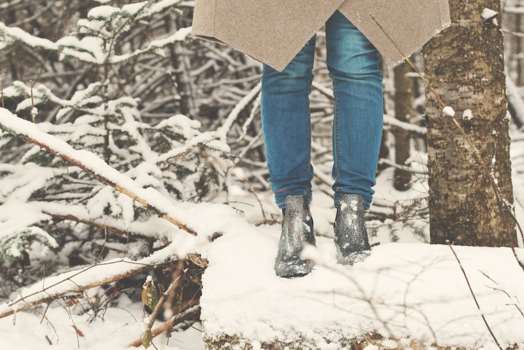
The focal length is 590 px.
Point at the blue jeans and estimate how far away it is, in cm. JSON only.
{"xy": [346, 121], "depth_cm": 137.9}
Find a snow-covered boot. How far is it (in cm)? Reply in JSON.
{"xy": [294, 239], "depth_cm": 139.0}
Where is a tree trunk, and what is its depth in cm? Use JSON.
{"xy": [403, 116], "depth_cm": 335.1}
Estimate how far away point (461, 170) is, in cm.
160.7
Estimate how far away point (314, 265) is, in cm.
136.5
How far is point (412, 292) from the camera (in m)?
1.251
